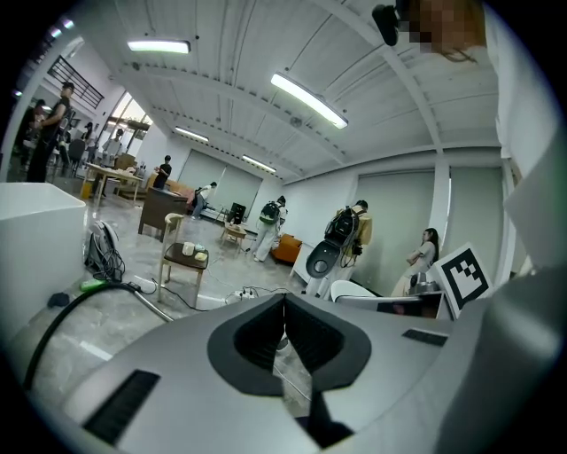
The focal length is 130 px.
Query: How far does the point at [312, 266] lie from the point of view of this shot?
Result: roughly 1.47 metres
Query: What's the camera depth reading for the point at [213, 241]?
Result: roughly 2.84 metres
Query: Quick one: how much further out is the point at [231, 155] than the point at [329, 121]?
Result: roughly 2.66 metres
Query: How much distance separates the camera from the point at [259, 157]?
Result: roughly 4.27 metres
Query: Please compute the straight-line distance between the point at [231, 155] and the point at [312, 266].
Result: roughly 5.06 metres
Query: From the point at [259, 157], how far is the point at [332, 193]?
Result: roughly 2.84 metres
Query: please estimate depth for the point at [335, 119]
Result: roughly 1.50 metres
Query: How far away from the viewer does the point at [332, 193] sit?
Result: roughly 3.13 metres
